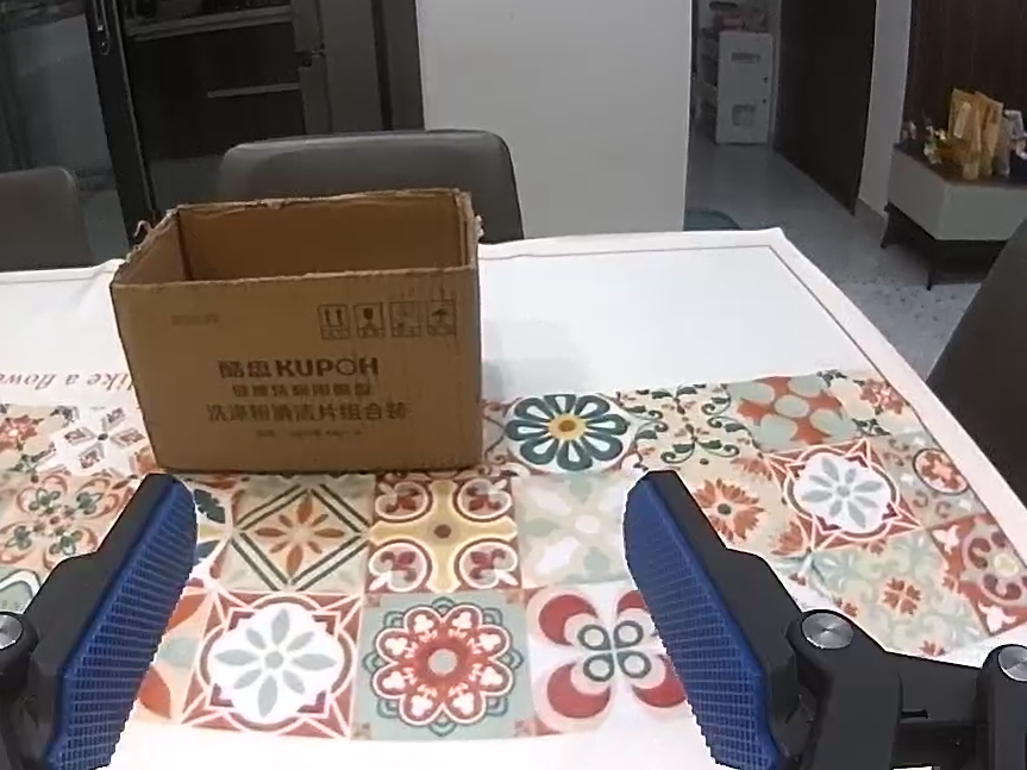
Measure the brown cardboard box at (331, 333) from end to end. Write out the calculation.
Real size ≈ 22.4 cm
Endpoints: (123, 341), (479, 328)
Size in pixels = √((479 − 123)² + (341 − 328)²) = 356 px
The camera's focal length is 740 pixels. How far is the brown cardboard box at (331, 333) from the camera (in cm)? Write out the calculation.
Depth = focal length × real size / size in pixels = 740 × 22.4 / 356 = 46.6 cm
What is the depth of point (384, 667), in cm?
34.6
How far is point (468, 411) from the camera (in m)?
0.46
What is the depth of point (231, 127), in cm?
353.8
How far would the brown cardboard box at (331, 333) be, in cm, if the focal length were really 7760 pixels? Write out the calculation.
Depth = focal length × real size / size in pixels = 7760 × 22.4 / 356 = 488.3 cm
